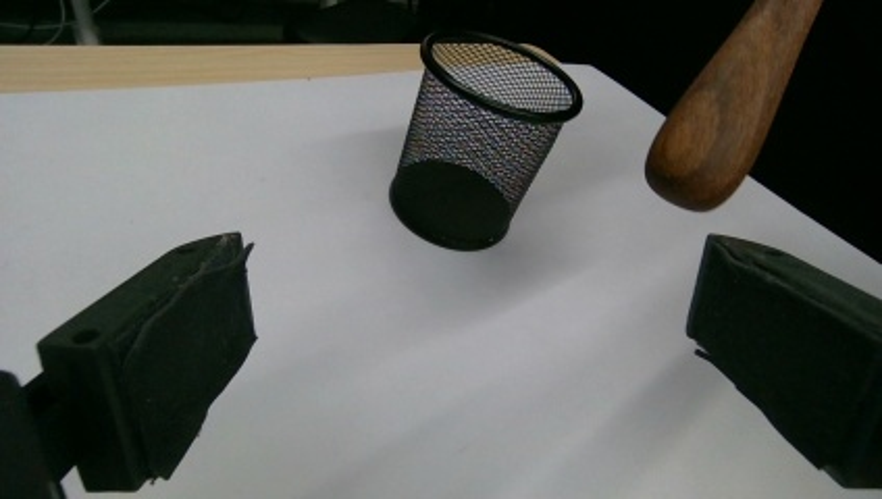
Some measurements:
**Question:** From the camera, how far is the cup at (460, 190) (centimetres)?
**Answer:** 24.8

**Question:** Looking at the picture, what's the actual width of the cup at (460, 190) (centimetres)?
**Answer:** 7.5

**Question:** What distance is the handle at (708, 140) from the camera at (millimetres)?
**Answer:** 134

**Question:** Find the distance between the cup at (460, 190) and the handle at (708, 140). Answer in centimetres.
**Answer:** 13.4

